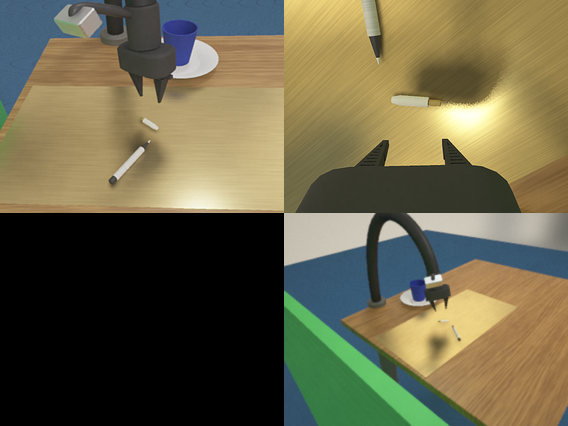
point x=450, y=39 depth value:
20.1 centimetres.
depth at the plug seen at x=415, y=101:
21.6 centimetres.
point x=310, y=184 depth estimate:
28.5 centimetres.
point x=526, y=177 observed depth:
23.7 centimetres.
